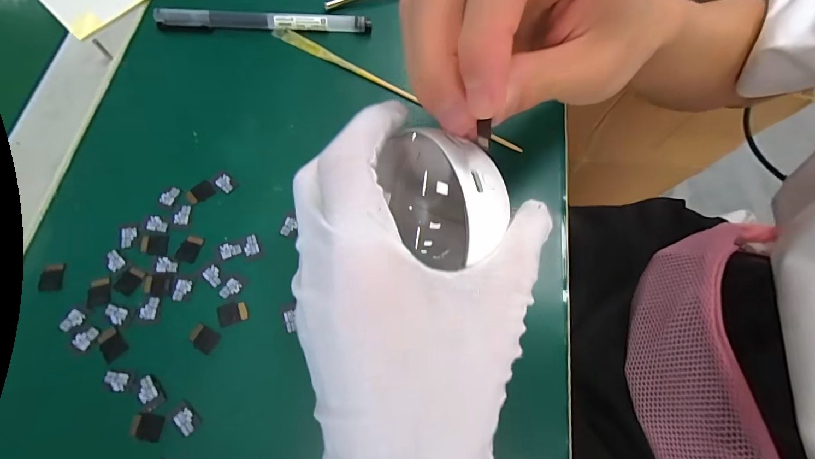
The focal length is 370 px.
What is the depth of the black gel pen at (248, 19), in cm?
25.9
